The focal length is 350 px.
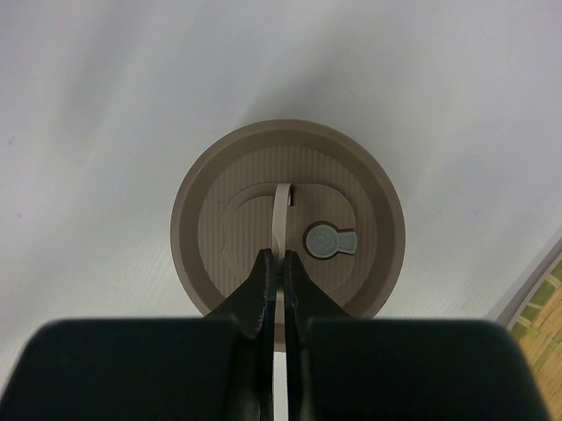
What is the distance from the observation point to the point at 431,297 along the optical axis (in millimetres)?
220

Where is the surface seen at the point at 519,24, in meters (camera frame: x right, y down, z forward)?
(0.137, -0.111, 0.198)

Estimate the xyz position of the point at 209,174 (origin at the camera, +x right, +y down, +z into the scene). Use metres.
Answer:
(-0.036, -0.019, 0.167)

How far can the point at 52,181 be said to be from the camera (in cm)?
24.4

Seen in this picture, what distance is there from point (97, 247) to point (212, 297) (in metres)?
0.126

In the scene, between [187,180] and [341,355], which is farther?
[187,180]

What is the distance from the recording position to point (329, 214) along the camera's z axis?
0.533ft

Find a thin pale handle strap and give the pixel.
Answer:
(281, 210)

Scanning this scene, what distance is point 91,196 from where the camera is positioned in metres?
0.242

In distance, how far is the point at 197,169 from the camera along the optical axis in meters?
0.165

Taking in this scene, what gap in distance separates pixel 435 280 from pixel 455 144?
86mm

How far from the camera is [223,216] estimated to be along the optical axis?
0.552ft

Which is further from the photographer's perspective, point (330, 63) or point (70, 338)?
point (330, 63)

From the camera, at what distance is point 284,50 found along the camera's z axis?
8.49 inches

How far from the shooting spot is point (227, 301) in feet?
0.301

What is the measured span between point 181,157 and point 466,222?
0.619 ft

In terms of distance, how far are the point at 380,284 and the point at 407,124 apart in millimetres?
106

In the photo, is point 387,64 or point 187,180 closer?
point 187,180
